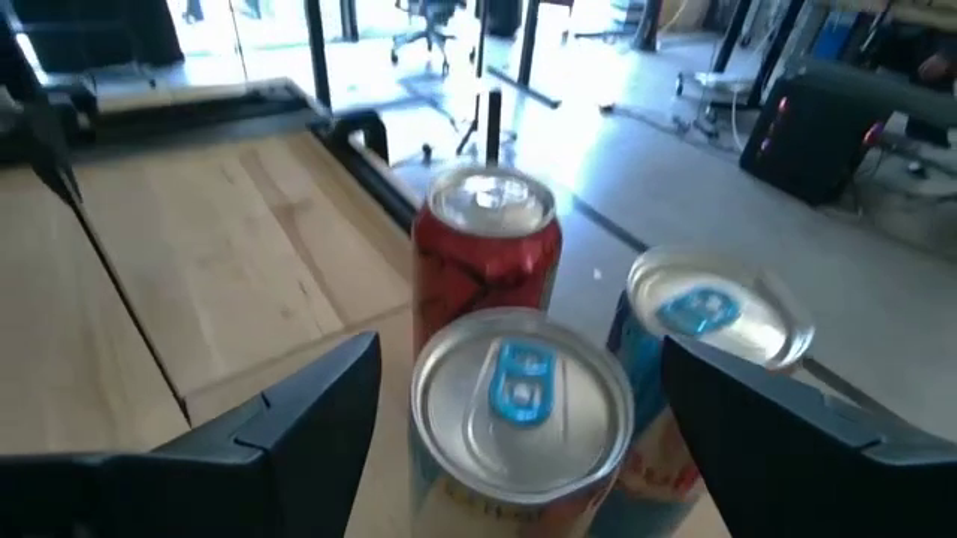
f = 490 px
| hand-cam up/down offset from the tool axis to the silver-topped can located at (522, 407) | 0.5 inches down |
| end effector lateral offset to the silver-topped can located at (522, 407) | 0.1 inches to the left |
